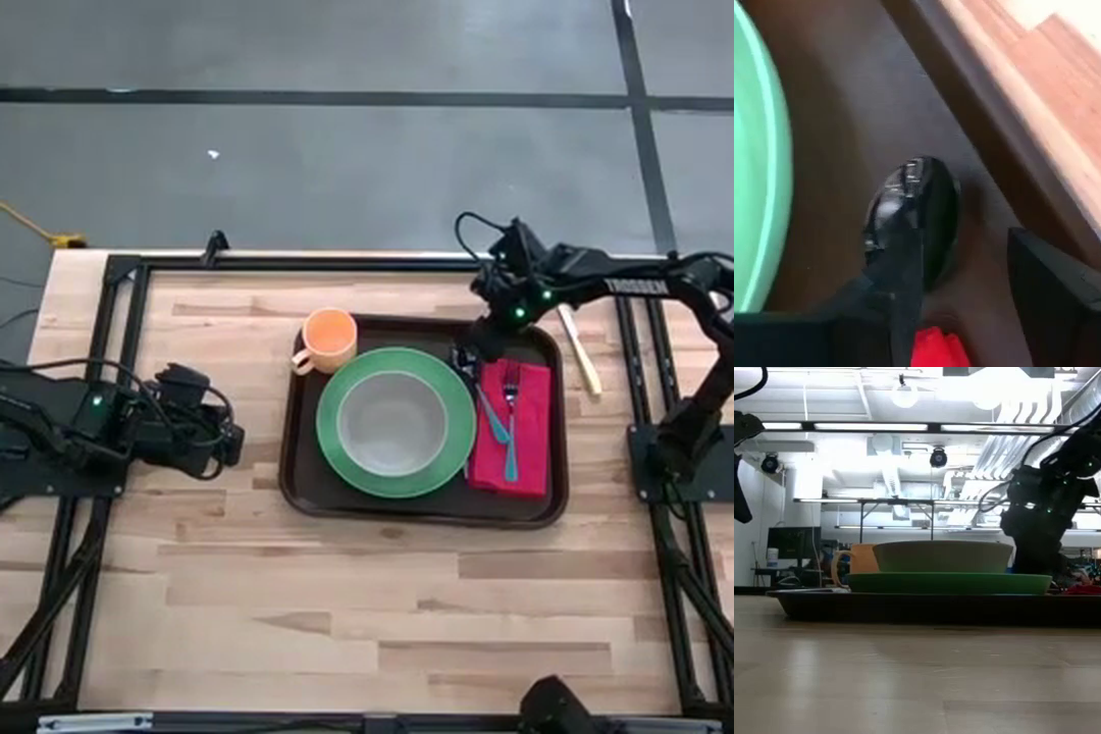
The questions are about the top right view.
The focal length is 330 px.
- depth gap the point at <841, 52> vs the point at <988, 185>: 3.6 centimetres
- nearer item, the dark spoon at <916, 204> vs the point at <912, 42>: the dark spoon at <916, 204>
- the point at <795, 265> z-depth: 17.2 centimetres
- the point at <1039, 252> depth estimate: 8.2 centimetres
- the point at <984, 258> vs the point at <860, 140> nearer: the point at <984, 258>
